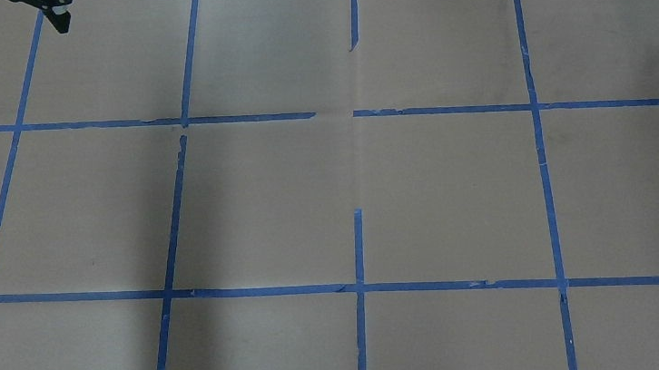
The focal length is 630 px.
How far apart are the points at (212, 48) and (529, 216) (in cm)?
50.8
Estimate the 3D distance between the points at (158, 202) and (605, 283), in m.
0.577
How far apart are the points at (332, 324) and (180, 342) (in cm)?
18.6
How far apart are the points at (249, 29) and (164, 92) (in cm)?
15.6
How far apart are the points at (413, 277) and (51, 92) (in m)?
0.583
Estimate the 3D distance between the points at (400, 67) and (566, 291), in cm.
36.9
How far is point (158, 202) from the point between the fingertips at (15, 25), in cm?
32.7
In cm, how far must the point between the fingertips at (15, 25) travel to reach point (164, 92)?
33.2
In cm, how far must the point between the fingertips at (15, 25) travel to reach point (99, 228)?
33.8
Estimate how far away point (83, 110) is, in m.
0.908
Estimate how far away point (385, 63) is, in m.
0.911
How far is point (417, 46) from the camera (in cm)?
92.3
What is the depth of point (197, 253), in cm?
81.5
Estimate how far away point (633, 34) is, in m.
0.910
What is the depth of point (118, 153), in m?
0.878
